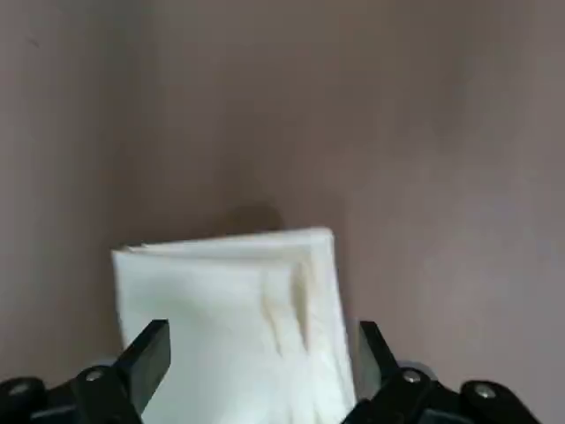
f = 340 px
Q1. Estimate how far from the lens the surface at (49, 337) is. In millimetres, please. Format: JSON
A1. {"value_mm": 308}

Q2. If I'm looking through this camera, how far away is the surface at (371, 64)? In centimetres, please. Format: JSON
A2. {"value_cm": 33.0}

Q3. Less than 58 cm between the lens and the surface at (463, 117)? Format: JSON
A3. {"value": true}

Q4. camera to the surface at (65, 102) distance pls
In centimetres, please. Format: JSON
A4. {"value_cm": 29.5}

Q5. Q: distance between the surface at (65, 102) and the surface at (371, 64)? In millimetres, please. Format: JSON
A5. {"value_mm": 281}

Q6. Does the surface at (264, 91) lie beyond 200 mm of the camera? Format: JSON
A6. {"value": true}

